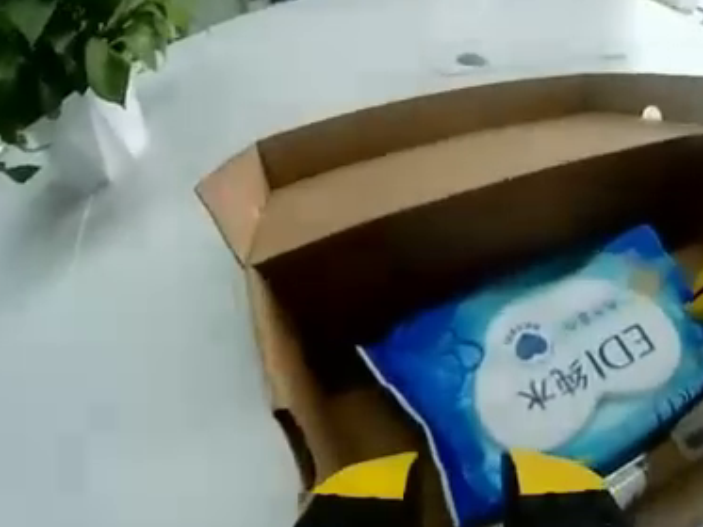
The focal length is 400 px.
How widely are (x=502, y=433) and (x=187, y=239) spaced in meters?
0.279

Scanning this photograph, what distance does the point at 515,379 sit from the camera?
16.1 centimetres

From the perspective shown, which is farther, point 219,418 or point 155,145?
point 155,145

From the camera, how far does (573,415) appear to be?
0.470 ft

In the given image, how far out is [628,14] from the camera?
0.537 metres

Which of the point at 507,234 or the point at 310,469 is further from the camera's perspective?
the point at 507,234

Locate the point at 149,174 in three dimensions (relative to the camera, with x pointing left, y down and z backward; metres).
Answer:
(0.236, -0.099, -0.406)

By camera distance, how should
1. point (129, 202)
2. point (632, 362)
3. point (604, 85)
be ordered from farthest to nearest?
point (129, 202), point (604, 85), point (632, 362)

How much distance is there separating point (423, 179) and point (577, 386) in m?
0.124

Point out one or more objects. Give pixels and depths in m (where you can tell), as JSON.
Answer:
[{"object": "potted plant", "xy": [44, 38]}, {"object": "shoe box", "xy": [466, 209], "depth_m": 0.167}, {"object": "white tabletop", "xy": [72, 377]}]

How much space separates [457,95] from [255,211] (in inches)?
7.16

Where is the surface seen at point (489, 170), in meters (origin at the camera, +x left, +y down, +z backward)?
(-0.063, -0.045, -0.177)

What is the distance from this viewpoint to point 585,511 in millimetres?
60

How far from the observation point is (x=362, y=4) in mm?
660

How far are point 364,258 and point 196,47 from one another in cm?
77.8

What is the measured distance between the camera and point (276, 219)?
0.208m

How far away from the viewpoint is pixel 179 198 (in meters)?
0.357

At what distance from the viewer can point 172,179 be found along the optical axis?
0.384 metres
